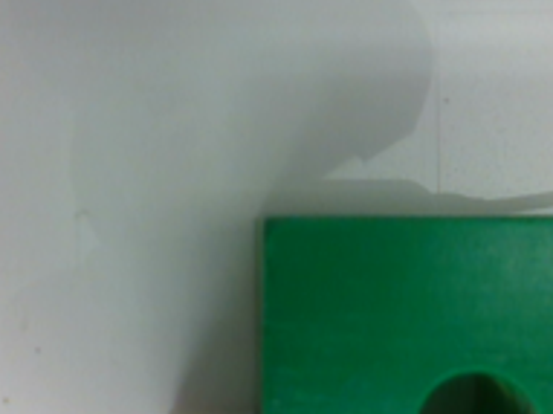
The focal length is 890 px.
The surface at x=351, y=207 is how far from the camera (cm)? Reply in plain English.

Close to 15.5 centimeters.

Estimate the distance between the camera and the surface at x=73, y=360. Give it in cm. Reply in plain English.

The surface at x=73, y=360 sits about 15.3 centimeters away.

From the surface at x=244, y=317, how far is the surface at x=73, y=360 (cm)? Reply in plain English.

Around 3.0 centimeters.

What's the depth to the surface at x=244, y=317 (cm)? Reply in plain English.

15.4 centimeters.

